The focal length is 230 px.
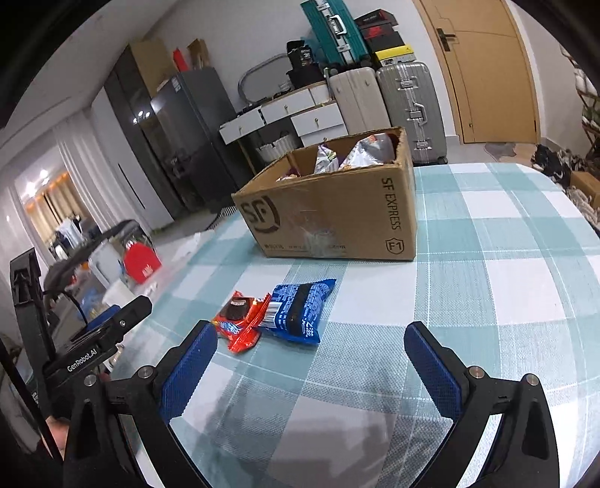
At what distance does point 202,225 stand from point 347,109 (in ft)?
6.292

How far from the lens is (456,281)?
19.6cm

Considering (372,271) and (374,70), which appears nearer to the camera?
(372,271)

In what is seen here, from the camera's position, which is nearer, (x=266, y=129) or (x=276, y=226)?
(x=276, y=226)

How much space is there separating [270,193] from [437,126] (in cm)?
165.7

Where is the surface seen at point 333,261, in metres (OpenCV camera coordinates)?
(0.029, 0.001, 0.289)

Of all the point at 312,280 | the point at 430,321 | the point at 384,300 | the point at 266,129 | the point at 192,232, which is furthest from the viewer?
the point at 192,232

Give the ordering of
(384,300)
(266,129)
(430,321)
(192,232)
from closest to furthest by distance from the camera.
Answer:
(430,321)
(384,300)
(266,129)
(192,232)

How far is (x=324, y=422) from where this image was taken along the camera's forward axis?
15.0cm

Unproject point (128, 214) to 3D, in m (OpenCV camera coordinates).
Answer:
(-2.975, -0.743, 2.825)

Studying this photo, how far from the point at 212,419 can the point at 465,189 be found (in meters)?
0.465

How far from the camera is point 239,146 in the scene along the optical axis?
2026mm

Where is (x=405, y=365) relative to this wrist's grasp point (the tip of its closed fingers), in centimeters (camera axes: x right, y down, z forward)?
(7.5, 4.8, 3.2)

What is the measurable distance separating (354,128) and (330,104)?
264 mm

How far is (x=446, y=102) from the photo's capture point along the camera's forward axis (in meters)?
1.466

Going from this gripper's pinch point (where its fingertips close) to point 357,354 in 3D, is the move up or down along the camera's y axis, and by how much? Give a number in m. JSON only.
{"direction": "down", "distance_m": 0.045}

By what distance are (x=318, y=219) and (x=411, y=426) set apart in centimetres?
21.8

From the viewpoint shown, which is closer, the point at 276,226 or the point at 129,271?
the point at 276,226

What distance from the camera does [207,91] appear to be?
1.708m

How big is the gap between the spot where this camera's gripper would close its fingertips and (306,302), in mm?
91

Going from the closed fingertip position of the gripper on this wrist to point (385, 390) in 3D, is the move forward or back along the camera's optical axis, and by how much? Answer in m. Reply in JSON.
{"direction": "forward", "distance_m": 0.024}

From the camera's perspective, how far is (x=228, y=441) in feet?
0.510

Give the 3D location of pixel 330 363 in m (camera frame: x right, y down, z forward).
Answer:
(0.018, 0.091, 0.190)

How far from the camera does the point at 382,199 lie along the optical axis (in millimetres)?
203

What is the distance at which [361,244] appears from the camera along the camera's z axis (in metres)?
0.252

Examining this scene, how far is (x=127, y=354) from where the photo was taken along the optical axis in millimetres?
302

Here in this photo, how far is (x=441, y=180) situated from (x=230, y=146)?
87.80 inches
